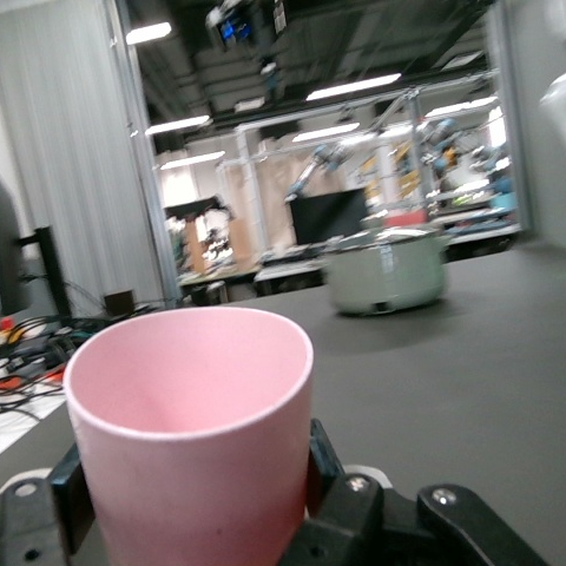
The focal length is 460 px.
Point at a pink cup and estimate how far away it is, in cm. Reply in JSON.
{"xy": [191, 438], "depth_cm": 9.2}
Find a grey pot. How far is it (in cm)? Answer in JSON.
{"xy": [386, 269], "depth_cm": 86.0}
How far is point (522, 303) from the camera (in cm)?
76.7
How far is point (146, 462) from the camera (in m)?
0.095
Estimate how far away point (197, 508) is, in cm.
9.8
